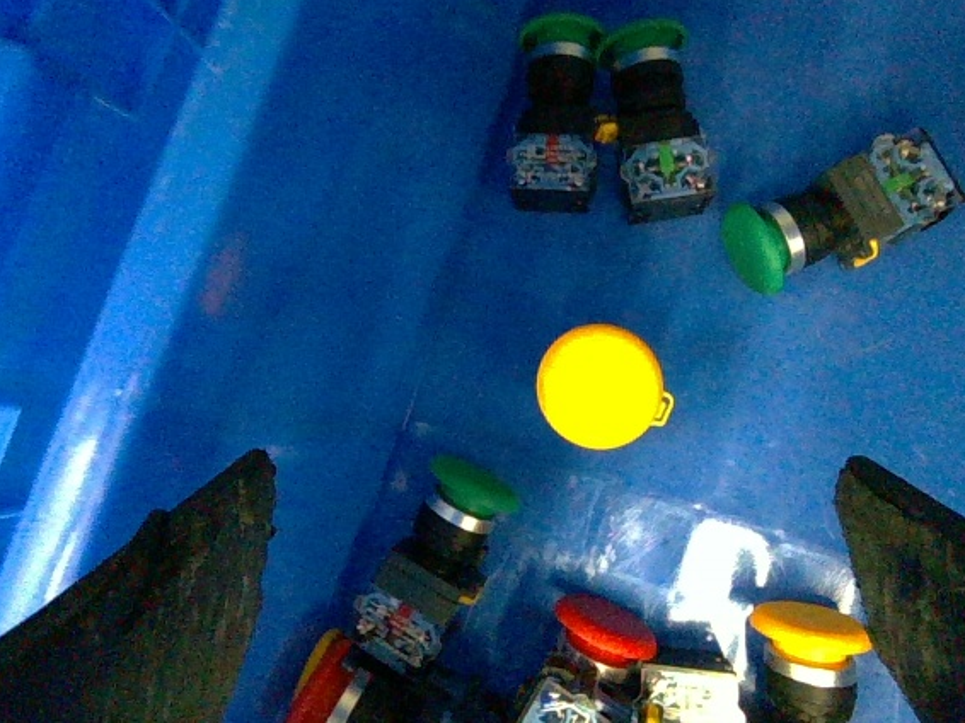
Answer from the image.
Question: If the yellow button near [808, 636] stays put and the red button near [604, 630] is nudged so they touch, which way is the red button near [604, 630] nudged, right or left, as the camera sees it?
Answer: right

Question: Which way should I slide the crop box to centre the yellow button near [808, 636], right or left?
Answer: right

